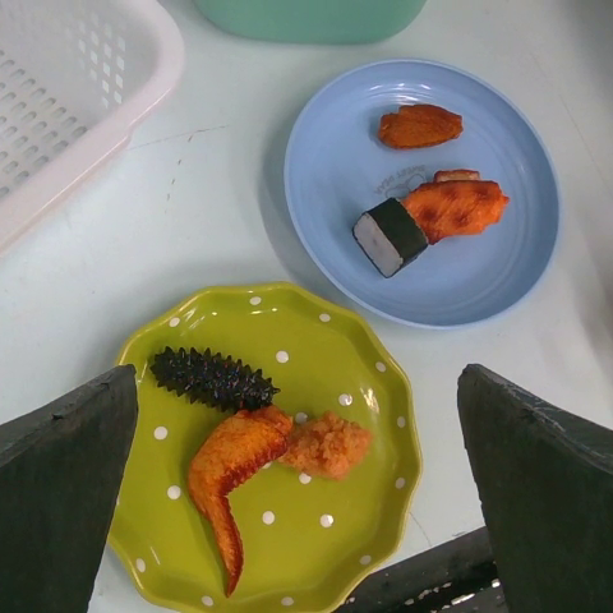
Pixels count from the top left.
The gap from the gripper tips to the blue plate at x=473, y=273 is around 27 centimeters.
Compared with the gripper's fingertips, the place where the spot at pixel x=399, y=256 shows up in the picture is higher.
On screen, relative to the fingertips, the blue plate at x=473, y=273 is higher.
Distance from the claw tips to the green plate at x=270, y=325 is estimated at 20 centimeters.
